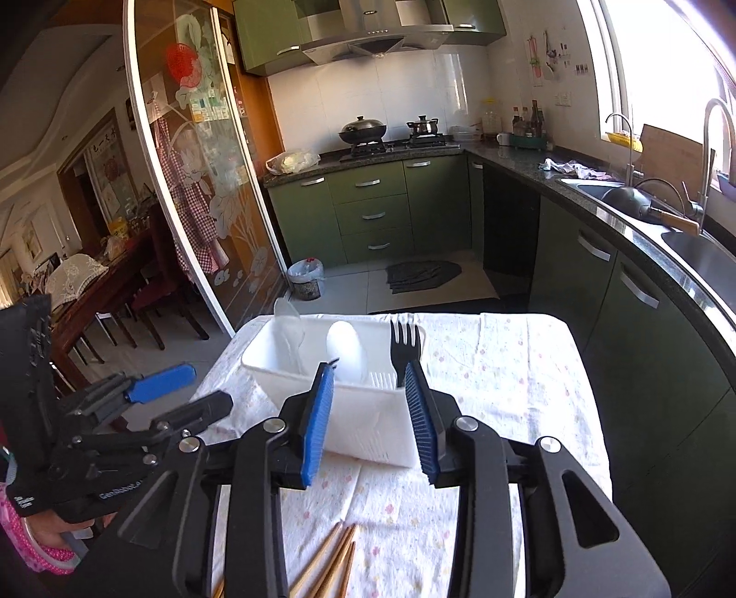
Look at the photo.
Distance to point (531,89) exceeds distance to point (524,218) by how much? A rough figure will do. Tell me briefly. Looks like 240 mm.
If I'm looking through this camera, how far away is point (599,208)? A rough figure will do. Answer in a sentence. Point (599,208) sits about 506 mm away.
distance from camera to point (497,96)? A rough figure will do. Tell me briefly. 1547 mm or so.
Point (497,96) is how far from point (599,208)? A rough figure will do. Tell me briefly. Roughly 1733 mm in a straight line.
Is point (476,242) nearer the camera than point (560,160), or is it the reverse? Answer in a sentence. Point (560,160) is closer to the camera.
